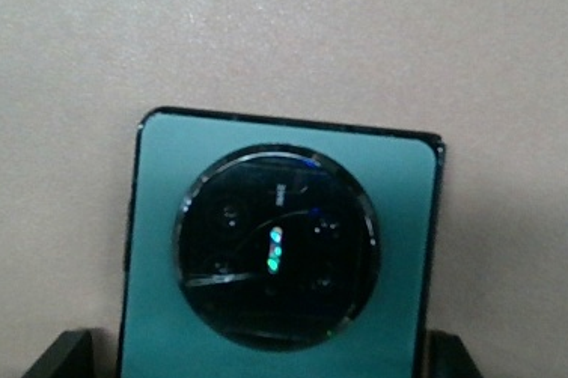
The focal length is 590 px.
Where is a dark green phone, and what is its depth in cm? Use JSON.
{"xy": [270, 301], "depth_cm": 13.1}
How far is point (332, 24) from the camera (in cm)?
14.4
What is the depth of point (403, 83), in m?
0.144
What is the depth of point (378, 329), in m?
0.134
